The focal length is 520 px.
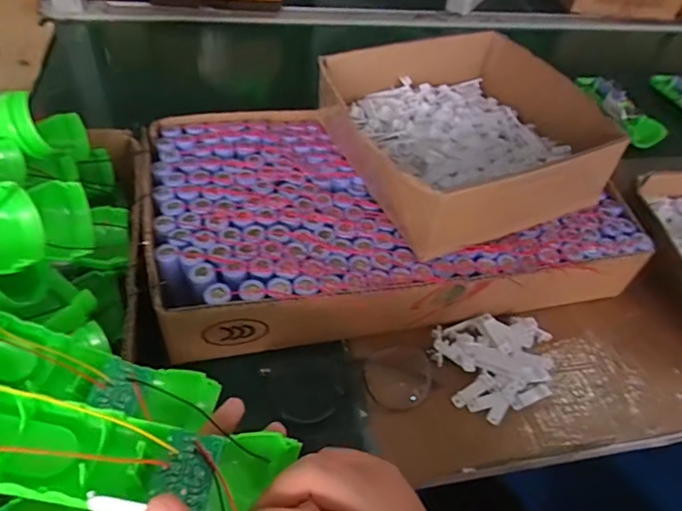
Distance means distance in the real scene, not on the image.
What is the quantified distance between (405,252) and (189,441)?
0.224 meters

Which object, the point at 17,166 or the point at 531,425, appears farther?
the point at 531,425

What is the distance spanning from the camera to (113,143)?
17.73 inches

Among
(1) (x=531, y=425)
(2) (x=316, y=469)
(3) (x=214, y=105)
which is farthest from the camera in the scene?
(3) (x=214, y=105)

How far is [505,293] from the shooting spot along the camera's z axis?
0.416m

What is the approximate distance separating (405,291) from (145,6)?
2.254ft

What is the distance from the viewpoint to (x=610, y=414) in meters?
0.408

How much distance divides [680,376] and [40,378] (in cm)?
49.4

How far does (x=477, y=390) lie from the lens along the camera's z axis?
15.92 inches

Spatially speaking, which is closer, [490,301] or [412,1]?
[490,301]

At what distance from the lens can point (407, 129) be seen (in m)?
0.466

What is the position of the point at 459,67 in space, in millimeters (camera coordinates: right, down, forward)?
(126, -201, 555)

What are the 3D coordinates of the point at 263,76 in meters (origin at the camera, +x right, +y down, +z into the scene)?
(-0.142, -0.329, 0.953)

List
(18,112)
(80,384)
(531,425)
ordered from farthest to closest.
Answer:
(531,425) → (18,112) → (80,384)

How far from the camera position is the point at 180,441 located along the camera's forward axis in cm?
24.0

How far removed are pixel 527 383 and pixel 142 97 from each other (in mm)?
801

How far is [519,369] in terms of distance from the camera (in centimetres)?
42.0

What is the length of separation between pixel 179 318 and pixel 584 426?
312 millimetres

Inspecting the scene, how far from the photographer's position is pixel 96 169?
0.463m

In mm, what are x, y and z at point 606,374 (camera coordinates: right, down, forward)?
(216, 97, 424)

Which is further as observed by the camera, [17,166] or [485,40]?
[485,40]

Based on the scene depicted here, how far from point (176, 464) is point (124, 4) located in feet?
2.622

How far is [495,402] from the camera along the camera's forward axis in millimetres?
403
